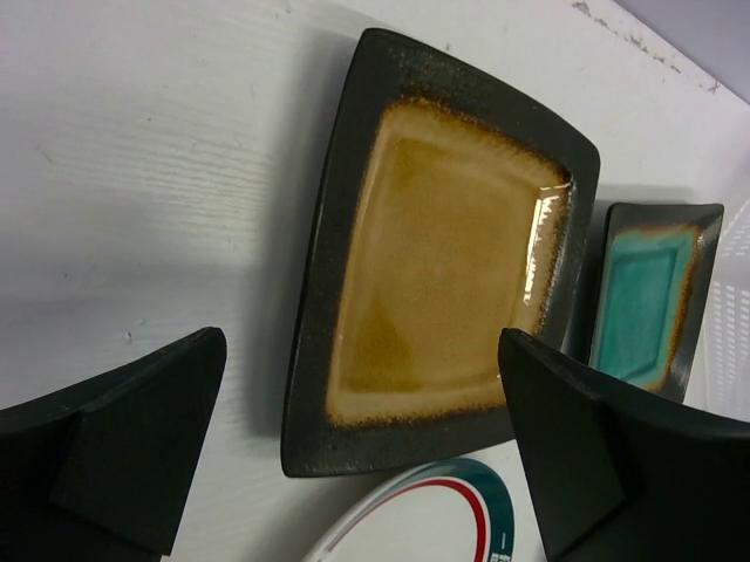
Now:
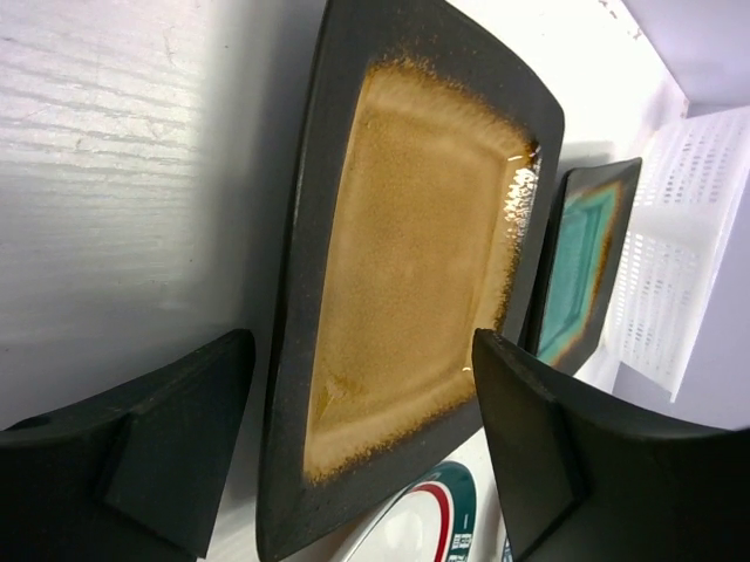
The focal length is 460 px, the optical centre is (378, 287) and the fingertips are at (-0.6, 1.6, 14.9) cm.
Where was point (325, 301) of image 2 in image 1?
[352, 280]
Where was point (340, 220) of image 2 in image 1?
[370, 218]
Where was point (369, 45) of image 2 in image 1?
[387, 85]
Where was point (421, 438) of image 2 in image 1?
[444, 424]
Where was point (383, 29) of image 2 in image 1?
[399, 76]
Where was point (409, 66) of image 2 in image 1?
[424, 103]
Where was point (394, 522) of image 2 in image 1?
[419, 506]
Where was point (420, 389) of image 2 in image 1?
[449, 384]
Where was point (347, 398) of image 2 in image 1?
[373, 369]
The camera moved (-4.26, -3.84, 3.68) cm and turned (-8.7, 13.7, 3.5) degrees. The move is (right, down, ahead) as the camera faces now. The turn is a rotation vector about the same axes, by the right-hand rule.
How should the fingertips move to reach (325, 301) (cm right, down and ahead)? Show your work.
In image 1: (352, 280)
Lens distortion: small
Without the rotation = (352, 280) rotated by (8.7, -13.7, -3.5) degrees = (234, 212)
Shift in x = 234 − 325 = -91 px
Pixels from centre = 234 − 378 = -144 px
Depth = (focal length × move right − pixels from centre × move ahead) ÷ shift = (460 × (-4.26) − (-144) × 3.68) ÷ (-91) = (-1959.6 − (-529.92)) ÷ (-91) = -1429.68 ÷ (-91) = 15.7 cm
Right of the camera = (x − centre x) × depth ÷ focal length = (325 − 378) × 15.7 ÷ 460 = -1.8 cm
Down from the camera = (y − centre y) × depth ÷ focal length = (301 − 287) × 15.7 ÷ 460 = 0.5 cm
Offset = (right, down, depth) − fingertips = (-1.8, 0.5, 15.7) − (-0.6, 1.6, 14.9) = (-1.2, -1.1, 0.8) cm
Between the fingers? maybe
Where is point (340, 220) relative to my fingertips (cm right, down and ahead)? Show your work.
In image 1: (370, 218)
Lens distortion: small
Without the rotation = (370, 218) rotated by (8.7, -13.7, -3.5) degrees = (248, 144)
Shift in x = 248 − 340 = -92 px
Pixels from centre = 248 − 378 = -130 px
Depth = (focal length × move right − pixels from centre × move ahead) ÷ shift = (460 × (-4.26) − (-130) × 3.68) ÷ (-92) = (-1959.6 − (-478.4)) ÷ (-92) = -1481.2 ÷ (-92) = 16.1 cm
Right of the camera = (x − centre x) × depth ÷ focal length = (340 − 378) × 16.1 ÷ 460 = -1.3 cm
Down from the camera = (y − centre y) × depth ÷ focal length = (220 − 287) × 16.1 ÷ 460 = -2.3 cm
Offset = (right, down, depth) − fingertips = (-1.3, -2.3, 16.1) − (-0.6, 1.6, 14.9) = (-0.7, -3.9, 1.2) cm
Between the fingers? no
